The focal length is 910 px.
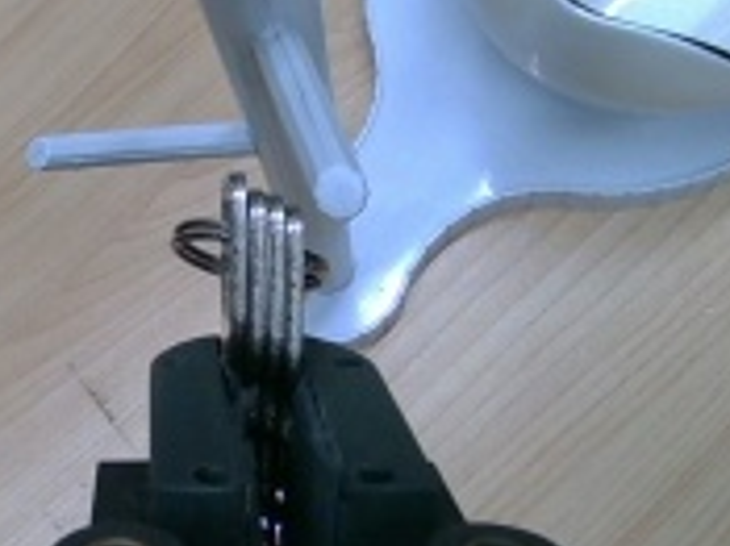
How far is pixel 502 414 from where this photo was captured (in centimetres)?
32.8

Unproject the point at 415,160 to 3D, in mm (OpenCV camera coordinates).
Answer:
(16, -39, 339)

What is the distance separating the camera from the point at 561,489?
0.322 meters

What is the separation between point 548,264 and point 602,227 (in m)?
0.022

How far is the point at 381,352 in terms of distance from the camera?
0.334 metres

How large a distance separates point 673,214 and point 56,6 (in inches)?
9.88

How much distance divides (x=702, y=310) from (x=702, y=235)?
1.03 inches

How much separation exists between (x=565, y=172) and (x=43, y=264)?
0.194 meters

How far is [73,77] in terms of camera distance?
1.195ft

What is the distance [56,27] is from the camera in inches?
14.56

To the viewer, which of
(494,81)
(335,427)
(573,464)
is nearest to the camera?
(335,427)

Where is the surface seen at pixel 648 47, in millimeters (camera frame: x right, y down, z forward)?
(73, -59, 271)

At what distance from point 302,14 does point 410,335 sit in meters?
0.200

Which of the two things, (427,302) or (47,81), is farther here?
(47,81)

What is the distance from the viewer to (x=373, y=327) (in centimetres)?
32.3

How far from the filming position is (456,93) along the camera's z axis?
0.345 m

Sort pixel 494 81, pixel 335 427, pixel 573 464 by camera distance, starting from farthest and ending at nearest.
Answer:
pixel 494 81 → pixel 573 464 → pixel 335 427

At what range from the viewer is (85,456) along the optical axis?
0.324 metres

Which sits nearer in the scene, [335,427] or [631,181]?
[335,427]

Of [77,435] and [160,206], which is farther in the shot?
[160,206]

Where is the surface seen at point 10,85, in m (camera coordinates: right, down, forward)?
(-0.147, -0.079, 0.364)

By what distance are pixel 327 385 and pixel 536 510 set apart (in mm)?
241

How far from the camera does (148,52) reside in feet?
1.201
